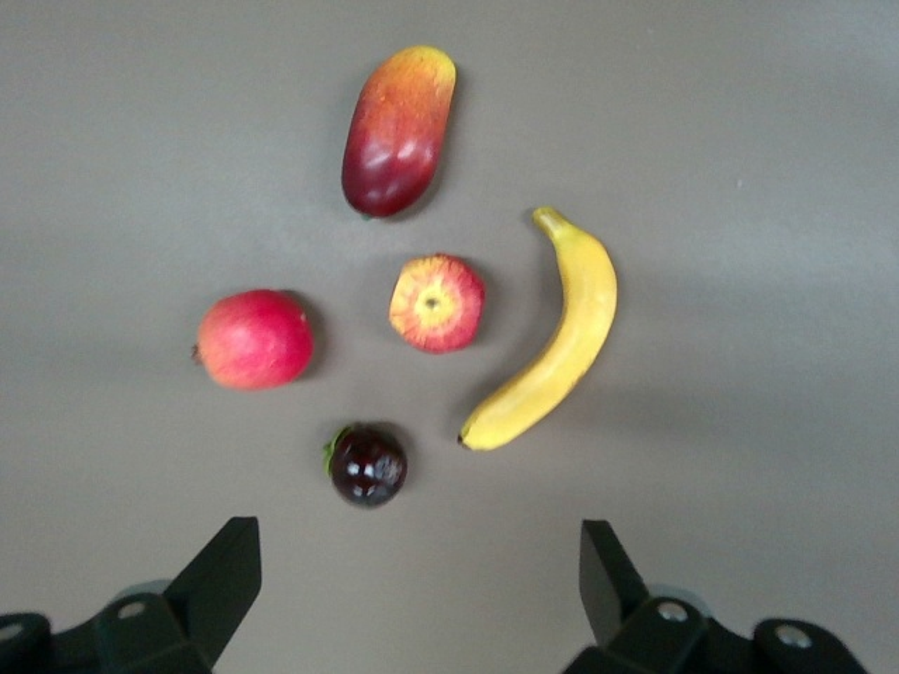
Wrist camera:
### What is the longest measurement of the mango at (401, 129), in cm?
11

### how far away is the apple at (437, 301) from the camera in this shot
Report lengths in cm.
37

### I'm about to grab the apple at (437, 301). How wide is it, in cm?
6

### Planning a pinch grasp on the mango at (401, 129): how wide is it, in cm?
6

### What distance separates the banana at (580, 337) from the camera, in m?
0.39

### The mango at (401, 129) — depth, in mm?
359

